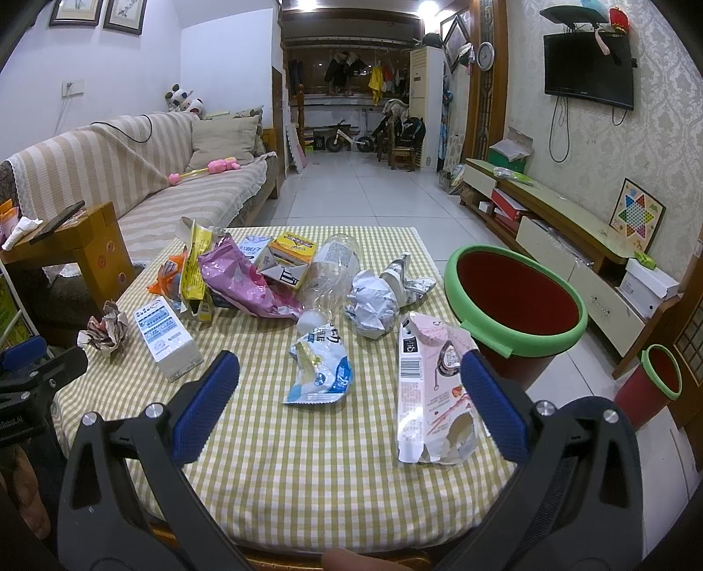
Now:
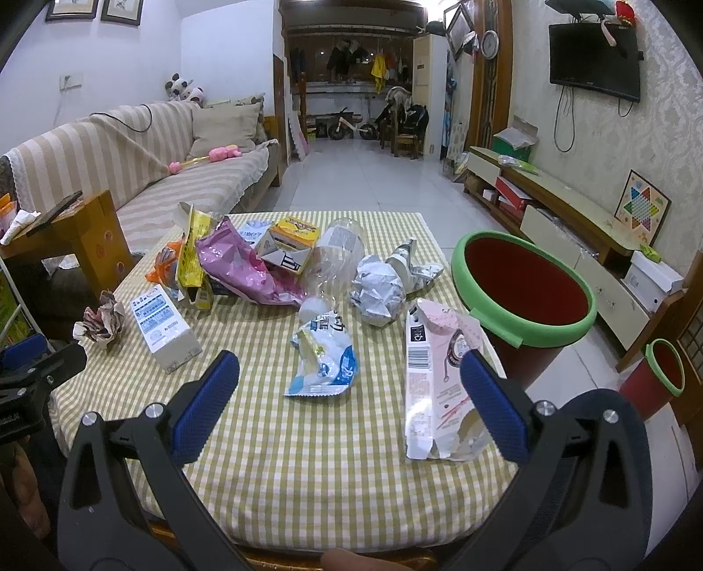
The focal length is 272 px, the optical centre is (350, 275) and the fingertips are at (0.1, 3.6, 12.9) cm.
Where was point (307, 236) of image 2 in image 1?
[304, 252]
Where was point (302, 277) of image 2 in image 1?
[299, 291]
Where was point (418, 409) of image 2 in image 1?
[409, 415]
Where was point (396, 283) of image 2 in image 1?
[389, 297]
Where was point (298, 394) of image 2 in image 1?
[296, 401]
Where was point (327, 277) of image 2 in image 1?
[323, 292]
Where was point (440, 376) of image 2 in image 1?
[430, 384]
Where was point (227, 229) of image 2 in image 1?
[229, 245]
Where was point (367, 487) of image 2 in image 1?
[362, 489]
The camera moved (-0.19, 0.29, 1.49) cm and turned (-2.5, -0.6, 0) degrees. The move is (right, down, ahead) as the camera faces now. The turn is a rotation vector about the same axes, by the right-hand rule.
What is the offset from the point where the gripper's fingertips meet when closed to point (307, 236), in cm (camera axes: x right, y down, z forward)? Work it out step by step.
Same point in image 1: (304, 252)
Lens distortion: small
Corrected for the turn = (304, 252) rotated by (2.5, 0.6, 0) degrees = (307, 240)
Shift in y = 240 - 236 = 4 px, too small to triangulate
Depth ≈ 34.5 cm
Right of the camera = (x - centre x) · depth / focal length = (307 - 350) · 34.5 / 272 = -5.5 cm
Down from the camera = (y - centre y) · depth / focal length = (236 - 275) · 34.5 / 272 = -4.9 cm
From the fingertips = (right, down, depth) - fingertips = (-5.5, -4.9, 34.5) - (0.1, 3.6, 12.9) = (-5.6, -8.5, 21.6) cm
Between the fingers? no
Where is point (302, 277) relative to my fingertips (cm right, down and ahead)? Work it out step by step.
Same point in image 1: (299, 291)
Lens distortion: small
Corrected for the turn = (299, 291) rotated by (2.5, 0.6, 0) degrees = (302, 279)
Shift in y = 279 - 277 = 2 px, too small to triangulate
Depth ≈ 32.6 cm
Right of the camera = (x - centre x) · depth / focal length = (302 - 350) · 32.6 / 272 = -5.8 cm
Down from the camera = (y - centre y) · depth / focal length = (277 - 275) · 32.6 / 272 = 0.2 cm
From the fingertips = (right, down, depth) - fingertips = (-5.8, 0.2, 32.6) - (0.1, 3.6, 12.9) = (-5.9, -3.4, 19.7) cm
Between the fingers? no
